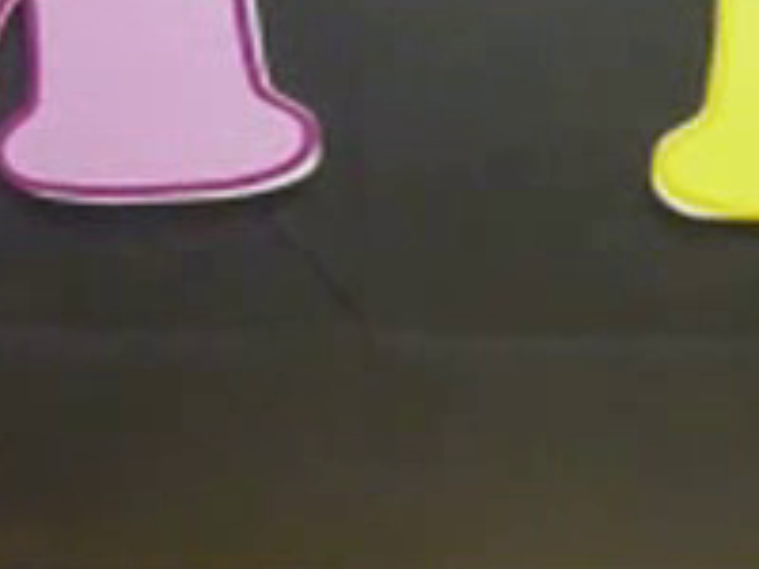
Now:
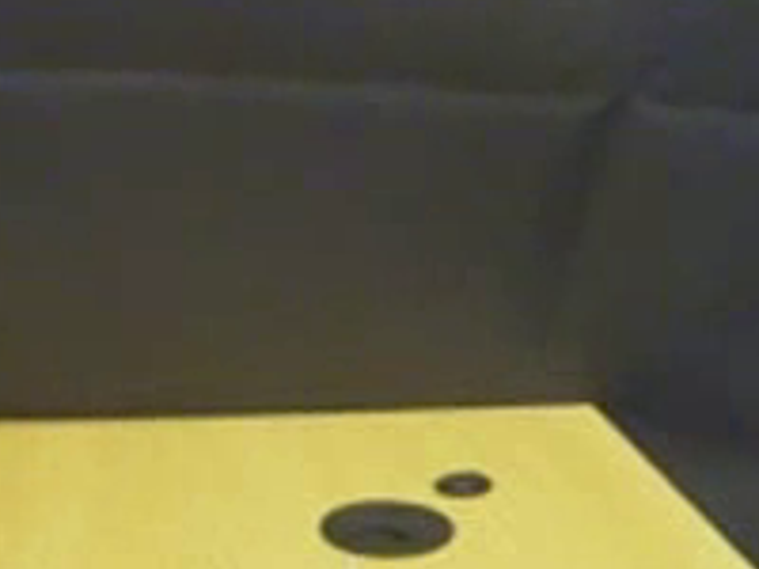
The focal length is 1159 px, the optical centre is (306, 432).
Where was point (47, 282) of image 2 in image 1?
[485, 503]
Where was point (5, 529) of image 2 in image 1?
out of view
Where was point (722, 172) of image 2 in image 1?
out of view
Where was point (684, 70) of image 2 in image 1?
out of view
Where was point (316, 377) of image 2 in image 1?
out of view
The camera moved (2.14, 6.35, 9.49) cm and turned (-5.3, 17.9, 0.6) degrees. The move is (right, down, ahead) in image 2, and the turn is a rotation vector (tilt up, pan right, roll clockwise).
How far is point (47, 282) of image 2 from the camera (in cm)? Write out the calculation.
Match in image 1: (485, 503)
Lens distortion: too large to triangulate
Depth by eye ≈ 51.2 cm
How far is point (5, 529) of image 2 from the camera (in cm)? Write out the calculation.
Match in image 1: out of view, so can't triangulate
Depth by eye ≈ 43.3 cm
